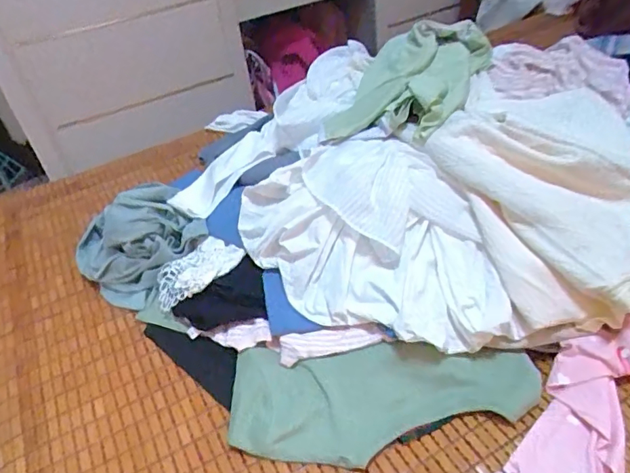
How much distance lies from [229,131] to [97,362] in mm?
657

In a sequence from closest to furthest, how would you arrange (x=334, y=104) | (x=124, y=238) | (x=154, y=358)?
(x=154, y=358)
(x=124, y=238)
(x=334, y=104)

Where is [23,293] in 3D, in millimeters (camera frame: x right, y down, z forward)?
(-478, 94, 832)

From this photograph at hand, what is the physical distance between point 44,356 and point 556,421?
68.8 centimetres

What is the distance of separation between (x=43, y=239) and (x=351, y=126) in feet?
1.99

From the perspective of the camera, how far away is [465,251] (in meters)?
0.65

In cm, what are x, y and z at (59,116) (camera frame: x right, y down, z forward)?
(-84.2, -39.4, 167.2)

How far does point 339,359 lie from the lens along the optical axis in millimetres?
633

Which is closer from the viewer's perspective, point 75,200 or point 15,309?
point 15,309

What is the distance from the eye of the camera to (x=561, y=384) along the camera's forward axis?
59.6 centimetres

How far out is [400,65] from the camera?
2.646ft

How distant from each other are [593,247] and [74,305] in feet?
2.46

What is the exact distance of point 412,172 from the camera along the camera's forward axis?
2.293 ft

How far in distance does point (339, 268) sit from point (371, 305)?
0.233 feet

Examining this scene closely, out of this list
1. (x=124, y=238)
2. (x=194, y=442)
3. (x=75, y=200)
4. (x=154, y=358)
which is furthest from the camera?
(x=75, y=200)

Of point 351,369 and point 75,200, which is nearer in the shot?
point 351,369

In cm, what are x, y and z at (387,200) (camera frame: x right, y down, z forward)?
(9.6, -4.8, 67.9)

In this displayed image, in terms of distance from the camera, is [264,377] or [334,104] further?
[334,104]

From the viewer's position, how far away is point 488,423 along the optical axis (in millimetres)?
580

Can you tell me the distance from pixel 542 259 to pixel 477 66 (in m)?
0.36

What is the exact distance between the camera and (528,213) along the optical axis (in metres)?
0.62

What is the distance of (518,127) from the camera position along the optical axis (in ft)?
2.17

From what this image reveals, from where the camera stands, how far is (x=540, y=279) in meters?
0.62
